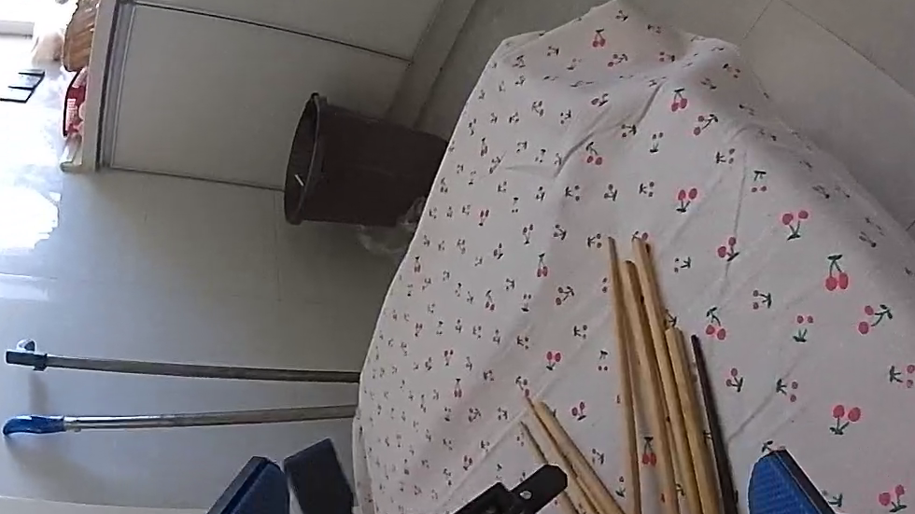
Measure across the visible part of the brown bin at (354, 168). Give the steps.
Real span: about 21.7 cm
Opposite edges: (341, 224), (377, 118)
Span in the image = sqrt((377 - 341)^2 + (224 - 118)^2) = 112 px
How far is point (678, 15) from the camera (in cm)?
66.5
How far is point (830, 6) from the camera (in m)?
0.48
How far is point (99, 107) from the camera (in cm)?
91.3
